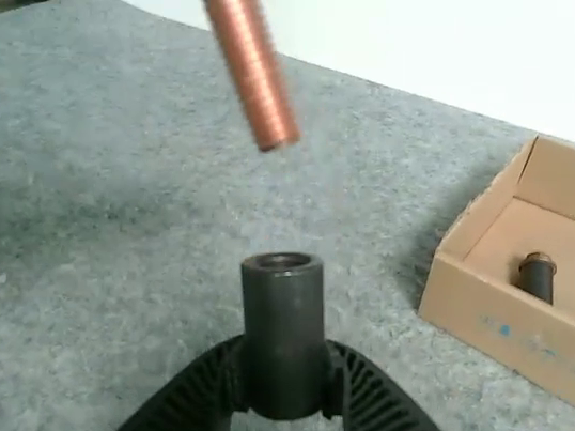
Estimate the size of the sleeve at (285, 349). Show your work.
Physical size ≈ 4.0 cm
Endpoints: (284, 252), (286, 419)
Size in pixels = √((286 − 284)² + (419 − 252)²) = 167 px
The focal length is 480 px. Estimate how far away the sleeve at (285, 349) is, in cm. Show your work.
Depth = focal length × physical size / size in pixels = 480 × 4.0 / 167 = 11.5 cm
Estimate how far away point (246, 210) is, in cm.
34.1
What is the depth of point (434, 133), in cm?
43.3
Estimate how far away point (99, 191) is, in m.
0.347
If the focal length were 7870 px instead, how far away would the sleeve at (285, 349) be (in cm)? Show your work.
Depth = focal length × physical size / size in pixels = 7870 × 4.0 / 167 = 188.5 cm
